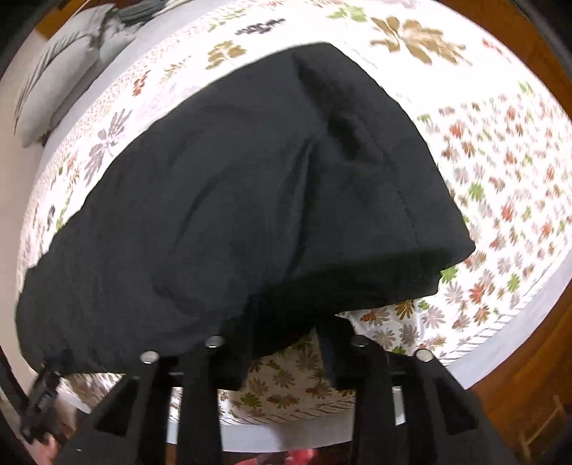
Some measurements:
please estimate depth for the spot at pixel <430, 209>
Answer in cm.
about 9.7 centimetres

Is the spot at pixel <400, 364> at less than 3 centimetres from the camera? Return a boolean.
false

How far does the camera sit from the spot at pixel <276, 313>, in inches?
about 4.4 inches

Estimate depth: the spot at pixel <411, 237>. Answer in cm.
about 9.7 centimetres

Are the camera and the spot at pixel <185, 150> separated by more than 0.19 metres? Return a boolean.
false

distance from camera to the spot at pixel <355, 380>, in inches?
about 2.4 inches

